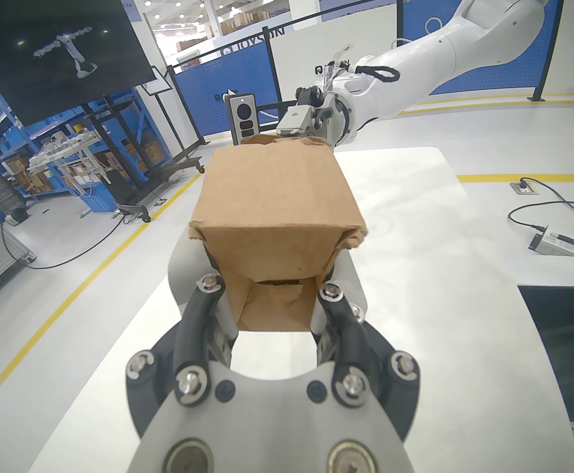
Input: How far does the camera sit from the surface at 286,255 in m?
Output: 0.09 metres.
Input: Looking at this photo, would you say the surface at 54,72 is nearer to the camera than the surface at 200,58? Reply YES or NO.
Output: YES.
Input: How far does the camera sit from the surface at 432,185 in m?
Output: 0.48 metres.
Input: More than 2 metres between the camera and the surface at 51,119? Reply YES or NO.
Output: YES.
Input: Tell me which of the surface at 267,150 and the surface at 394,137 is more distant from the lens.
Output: The surface at 394,137.
